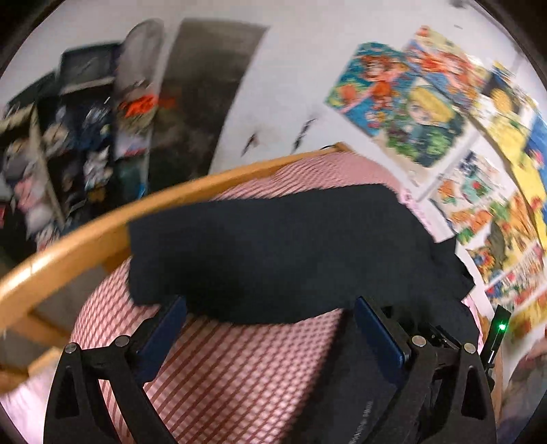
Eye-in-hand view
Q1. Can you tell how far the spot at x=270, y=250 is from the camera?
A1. about 20.4 cm

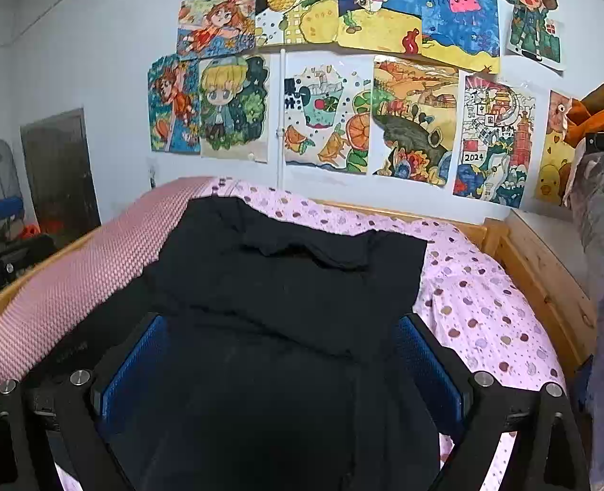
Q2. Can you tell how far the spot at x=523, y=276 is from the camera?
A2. about 58.0 cm

